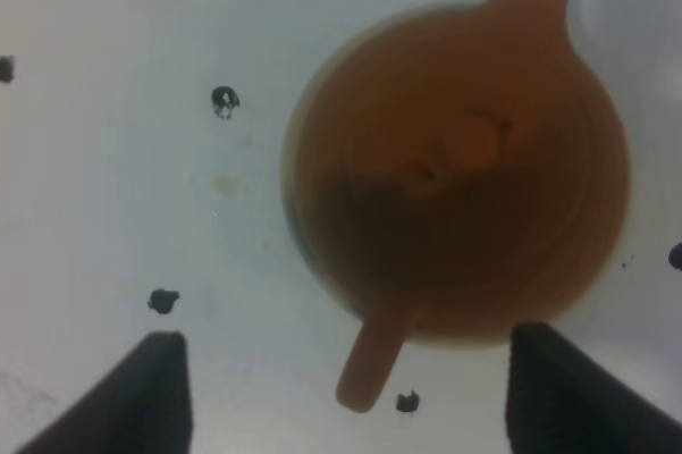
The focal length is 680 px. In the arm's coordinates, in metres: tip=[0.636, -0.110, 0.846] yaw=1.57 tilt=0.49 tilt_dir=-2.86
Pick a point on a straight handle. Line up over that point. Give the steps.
Straight handle: at (371, 364)
Spot straight below the gripper: (365, 325)
Gap right in the image ≈ 0.002 m
Gap up in the image ≈ -0.009 m
Image right, in the arm's axes = (cos(yaw), sin(yaw)) = (cos(1.57), sin(1.57)) = (0.001, 1.000)
Image up, in the arm's axes = (-sin(yaw), cos(yaw)) = (-1.000, 0.001)
Move = gap right × image right + gap up × image up = 0.002 × (0.001, 1.000) + (-0.009) × (-1.000, 0.001) = (0.009, 0.002) m
New position = tip + move = (0.636, -0.110) + (0.009, 0.002) = (0.645, -0.108) m
Distance to move = √(0.009² + 0.002²) = 0.009 m
Already lined up (within 0.02 m)? 0.009 < 0.02, so yes
